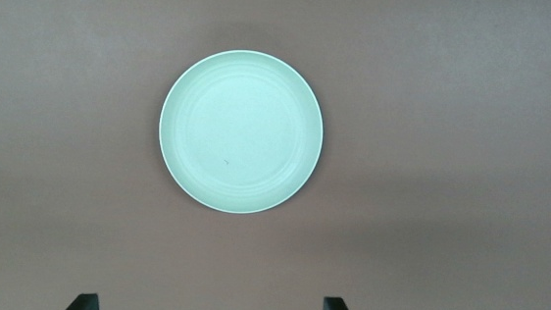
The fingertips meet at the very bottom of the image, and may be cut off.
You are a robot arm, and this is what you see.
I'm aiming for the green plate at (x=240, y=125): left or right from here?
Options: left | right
right
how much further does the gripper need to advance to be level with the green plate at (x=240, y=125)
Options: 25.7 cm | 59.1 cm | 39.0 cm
39.0 cm
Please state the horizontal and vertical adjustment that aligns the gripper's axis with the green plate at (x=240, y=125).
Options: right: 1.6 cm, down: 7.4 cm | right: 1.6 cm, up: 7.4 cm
right: 1.6 cm, up: 7.4 cm
